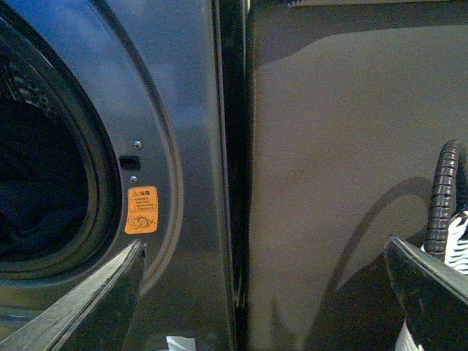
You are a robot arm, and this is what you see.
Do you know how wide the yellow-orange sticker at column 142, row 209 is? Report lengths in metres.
0.03 m
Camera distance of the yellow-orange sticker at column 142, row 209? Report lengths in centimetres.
30 cm
